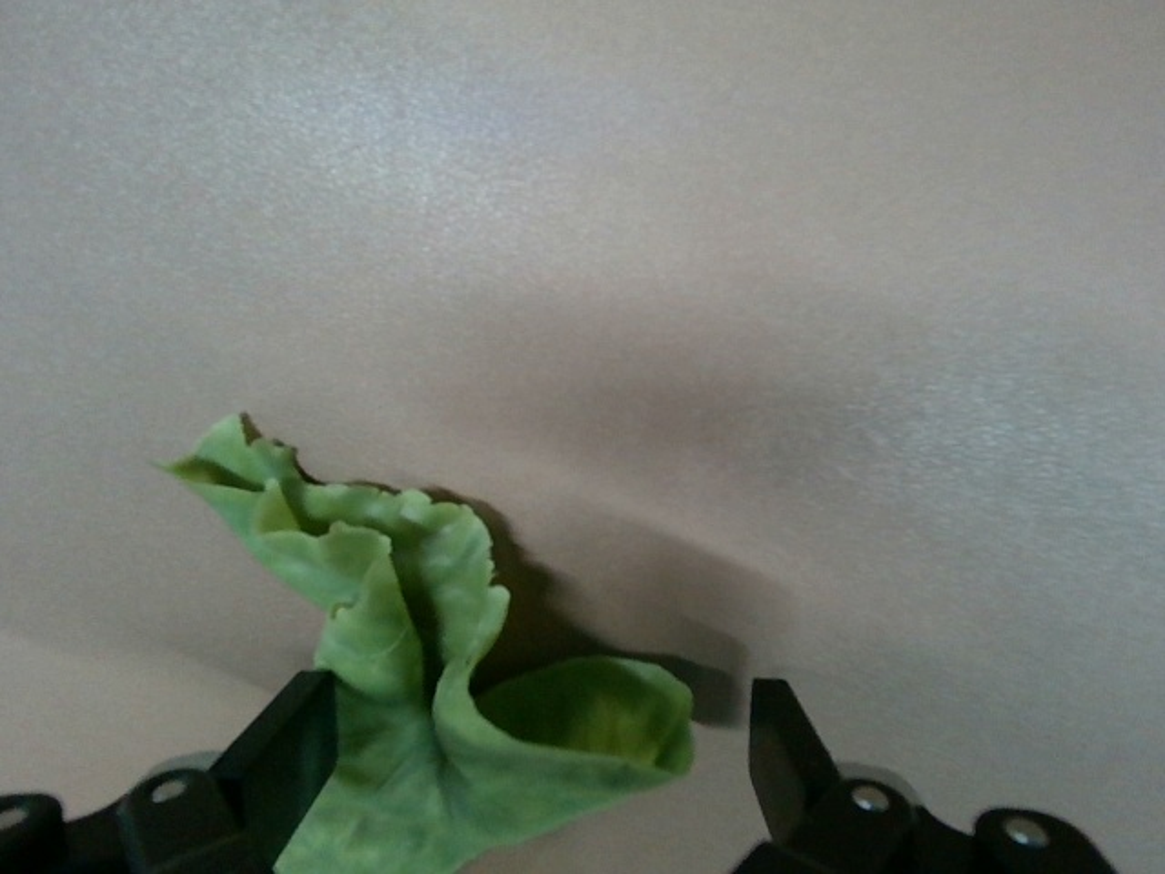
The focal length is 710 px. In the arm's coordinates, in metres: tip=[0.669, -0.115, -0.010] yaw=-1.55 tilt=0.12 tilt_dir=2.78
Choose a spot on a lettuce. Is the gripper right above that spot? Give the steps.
Lettuce: pixel (426, 701)
Going straight down, the gripper lands at: (543, 711)
Error right in the picture ≈ -0.022 m
Error up in the picture ≈ 0.013 m
Picture right, in the arm's axes = (cos(yaw), sin(yaw)) = (cos(-1.55), sin(-1.55)) = (0.021, -1.000)
Picture up, in the arm's axes = (-sin(yaw), cos(yaw)) = (1.000, 0.021)
Move = error right · picture right + error up · picture up = -0.022 · (0.021, -1.000) + 0.013 · (1.000, 0.021) = (0.013, 0.022) m
Target = tip + move = (0.669, -0.115) + (0.013, 0.022) = (0.682, -0.093) m
Distance to move = √(0.013² + 0.022²) = 0.026 m
Lined up (within 0.02 m)? 0.026 ≥ 0.02, so no
